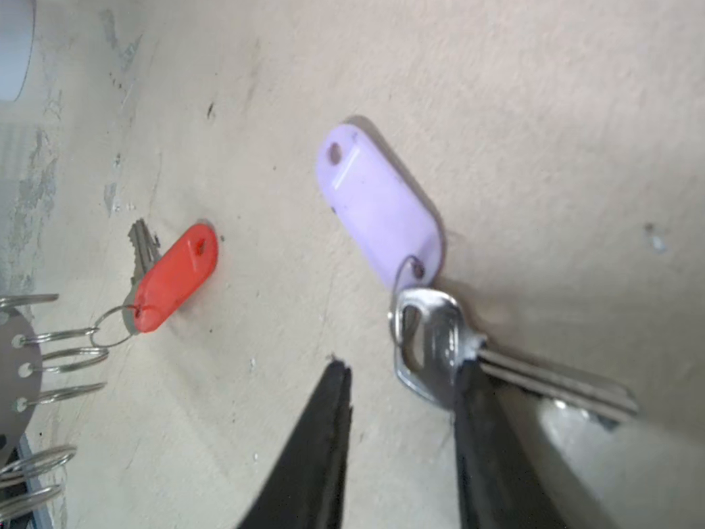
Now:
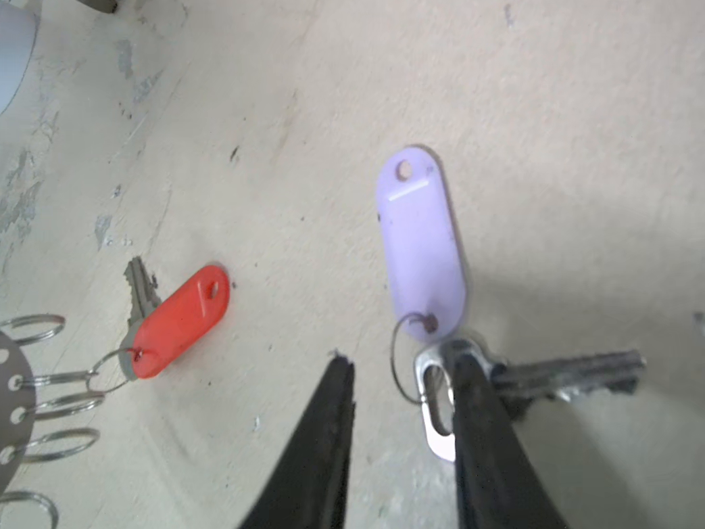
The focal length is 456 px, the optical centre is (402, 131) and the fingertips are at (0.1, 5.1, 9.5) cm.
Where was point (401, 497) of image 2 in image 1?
[379, 423]
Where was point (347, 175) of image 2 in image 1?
[310, 119]
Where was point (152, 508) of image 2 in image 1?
[178, 442]
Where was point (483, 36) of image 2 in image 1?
out of view
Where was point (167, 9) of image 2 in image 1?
out of view
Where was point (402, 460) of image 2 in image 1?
[377, 389]
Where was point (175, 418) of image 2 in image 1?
[186, 362]
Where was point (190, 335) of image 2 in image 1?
[185, 289]
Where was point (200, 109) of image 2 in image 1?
[177, 70]
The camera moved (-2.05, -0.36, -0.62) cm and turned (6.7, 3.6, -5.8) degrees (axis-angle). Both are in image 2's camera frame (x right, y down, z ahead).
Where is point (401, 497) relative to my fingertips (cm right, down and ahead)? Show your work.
Same point in image 1: (379, 423)
Lens distortion: small
With the camera's turn undone = (379, 423) rotated by (-6.7, -3.6, 5.8) degrees = (312, 501)
Disparity in x = 312 − 401 = -89 px
Pixels from centre = 312 − 402 = -90 px
Depth = (focal length × move right − pixels from centre × move ahead) / disparity = (456 × (-2.05) − (-90) × (-0.62)) / (-89) = (-934.8 − 55.8) / (-89) = -990.6 / (-89) = 11.1 cm
Right of the camera ≈ 0.0 cm
Down from the camera ≈ 8.3 cm
Offset = (right, down, depth) − fingertips = (0.0, 8.3, 11.1) − (0.1, 5.1, 9.5) = (-0.1, 3.2, 1.6) cm
Would the fingertips close on that exact spot? no
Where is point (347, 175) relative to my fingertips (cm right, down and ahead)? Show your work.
Same point in image 1: (310, 119)
Lens distortion: small
With the camera's turn undone = (310, 119) rotated by (-6.7, -3.6, 5.8) degrees = (278, 162)
Disparity in x = 278 − 347 = -69 px
Pixels from centre = 278 − 402 = -124 px
Depth = (focal length × move right − pixels from centre × move ahead) / disparity = (456 × (-2.05) − (-124) × (-0.62)) / (-69) = (-934.8 − 76.88) / (-69) = -1011.68 / (-69) = 14.7 cm
Right of the camera = (x − centre x) × depth / focal length = (347 − 402) × 14.7 / 456 = -1.8 cm
Down from the camera = (y − centre y) × depth / focal length = (175 − 131) × 14.7 / 456 = 1.4 cm
Offset = (right, down, depth) − fingertips = (-1.8, 1.4, 14.7) − (0.1, 5.1, 9.5) = (-1.9, -3.7, 5.2) cm
Would the fingertips close on that exact spot? no
